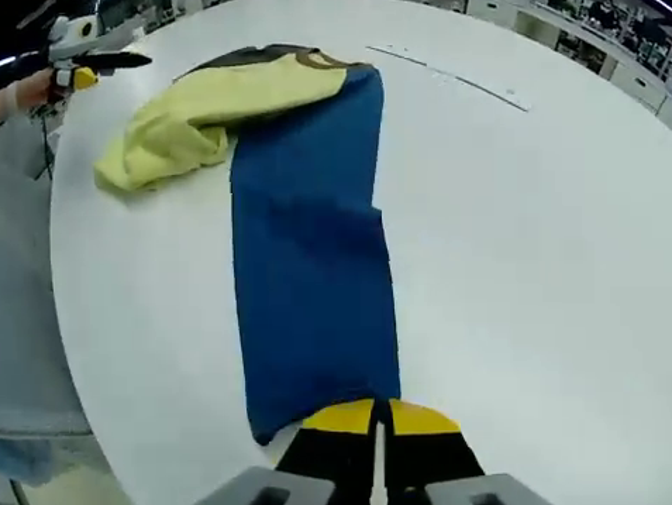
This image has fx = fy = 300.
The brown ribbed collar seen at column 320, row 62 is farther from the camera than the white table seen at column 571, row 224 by 18.6 cm.
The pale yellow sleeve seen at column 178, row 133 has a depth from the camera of 22.9 cm.
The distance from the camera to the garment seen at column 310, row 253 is 18.8 cm.
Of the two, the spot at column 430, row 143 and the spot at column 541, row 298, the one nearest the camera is the spot at column 541, row 298.
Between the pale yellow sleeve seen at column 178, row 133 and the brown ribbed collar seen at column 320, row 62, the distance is 25.0 cm.
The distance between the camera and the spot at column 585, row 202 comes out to 20.4 cm.
